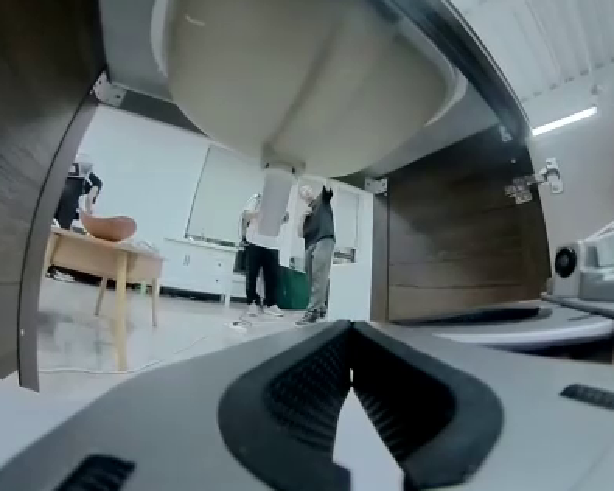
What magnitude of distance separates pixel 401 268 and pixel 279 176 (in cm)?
40.7

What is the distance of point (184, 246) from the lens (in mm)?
2978

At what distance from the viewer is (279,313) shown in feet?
9.402

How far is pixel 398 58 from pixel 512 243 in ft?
1.192

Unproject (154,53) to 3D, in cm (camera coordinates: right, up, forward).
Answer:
(-28.3, 32.1, 30.2)

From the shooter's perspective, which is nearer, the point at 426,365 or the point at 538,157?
the point at 426,365

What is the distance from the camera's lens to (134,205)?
307.5 cm

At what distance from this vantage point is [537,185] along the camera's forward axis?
0.281 meters

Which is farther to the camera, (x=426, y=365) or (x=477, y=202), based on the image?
(x=477, y=202)

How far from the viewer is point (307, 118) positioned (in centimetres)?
27.1

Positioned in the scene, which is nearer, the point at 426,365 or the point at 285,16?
the point at 426,365

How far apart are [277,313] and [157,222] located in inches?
85.87

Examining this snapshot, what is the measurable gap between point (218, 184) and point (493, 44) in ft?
13.995

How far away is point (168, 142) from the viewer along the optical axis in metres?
3.348

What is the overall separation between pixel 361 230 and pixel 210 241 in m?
3.068

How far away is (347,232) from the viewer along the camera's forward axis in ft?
16.195

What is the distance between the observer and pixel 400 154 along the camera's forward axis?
1.779 ft

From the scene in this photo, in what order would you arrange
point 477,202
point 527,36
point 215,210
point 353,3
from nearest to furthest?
point 353,3 < point 477,202 < point 527,36 < point 215,210

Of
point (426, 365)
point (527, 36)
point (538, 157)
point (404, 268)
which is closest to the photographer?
point (426, 365)

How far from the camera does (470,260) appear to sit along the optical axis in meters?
0.404

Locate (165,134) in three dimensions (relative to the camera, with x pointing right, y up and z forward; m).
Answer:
(-2.344, 1.707, 3.320)

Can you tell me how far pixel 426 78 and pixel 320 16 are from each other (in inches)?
7.30

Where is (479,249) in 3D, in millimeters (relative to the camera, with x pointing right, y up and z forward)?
(332, -17, 386)
